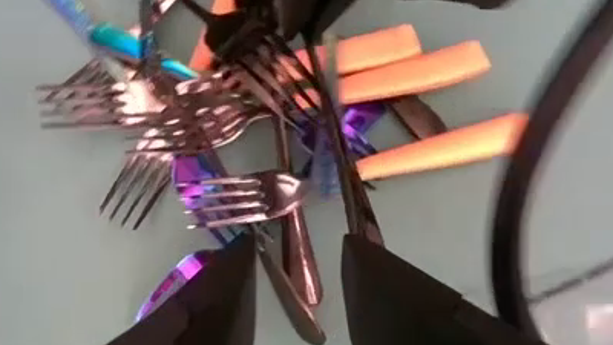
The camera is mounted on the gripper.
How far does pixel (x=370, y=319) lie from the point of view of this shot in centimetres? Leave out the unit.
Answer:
8.8
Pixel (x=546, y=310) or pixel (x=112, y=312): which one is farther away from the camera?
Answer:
pixel (x=546, y=310)
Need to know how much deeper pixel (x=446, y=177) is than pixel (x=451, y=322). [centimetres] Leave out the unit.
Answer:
22.2
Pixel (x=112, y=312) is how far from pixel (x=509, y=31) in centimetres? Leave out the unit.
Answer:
28.4
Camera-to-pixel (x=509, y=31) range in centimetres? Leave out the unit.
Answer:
32.1
